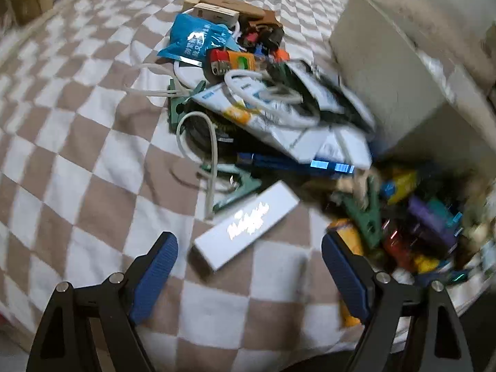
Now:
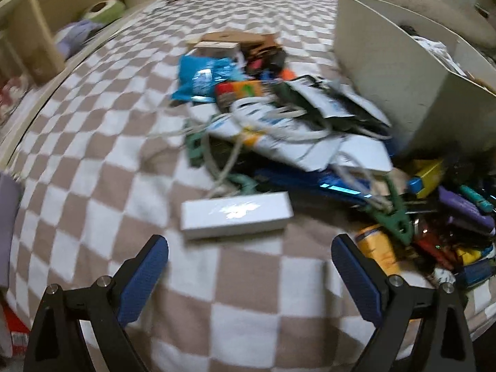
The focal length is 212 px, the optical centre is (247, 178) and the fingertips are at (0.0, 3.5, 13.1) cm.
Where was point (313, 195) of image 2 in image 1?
[292, 180]
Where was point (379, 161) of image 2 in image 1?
[361, 160]
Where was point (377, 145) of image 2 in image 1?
[360, 144]
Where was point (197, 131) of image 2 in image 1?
[183, 96]
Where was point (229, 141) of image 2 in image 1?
[219, 113]
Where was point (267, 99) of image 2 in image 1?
[260, 75]
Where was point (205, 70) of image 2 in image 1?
[199, 33]
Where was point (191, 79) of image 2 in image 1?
[183, 39]
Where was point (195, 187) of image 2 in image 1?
[173, 154]
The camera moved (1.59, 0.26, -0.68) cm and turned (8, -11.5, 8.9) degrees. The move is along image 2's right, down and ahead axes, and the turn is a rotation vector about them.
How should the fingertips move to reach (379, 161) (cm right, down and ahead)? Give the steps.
In image 1: (361, 160)
Lens distortion: too large to triangulate
Depth ≈ 14.2 cm
Right of the camera ≈ 10.3 cm
Down from the camera ≈ -1.3 cm
Offset = (right, down, depth) - fingertips = (10.3, -1.3, 14.2) - (0.0, 3.5, 13.1) = (10.3, -4.8, 1.1) cm
Would closing now pinch that exact spot? no
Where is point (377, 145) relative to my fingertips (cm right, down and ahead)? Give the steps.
In image 1: (360, 144)
Lens distortion: too large to triangulate
Depth ≈ 15.3 cm
Right of the camera ≈ 10.9 cm
Down from the camera ≈ -2.8 cm
Offset = (right, down, depth) - fingertips = (10.9, -2.8, 15.3) - (0.0, 3.5, 13.1) = (10.9, -6.3, 2.2) cm
Would closing now pinch that exact spot? no
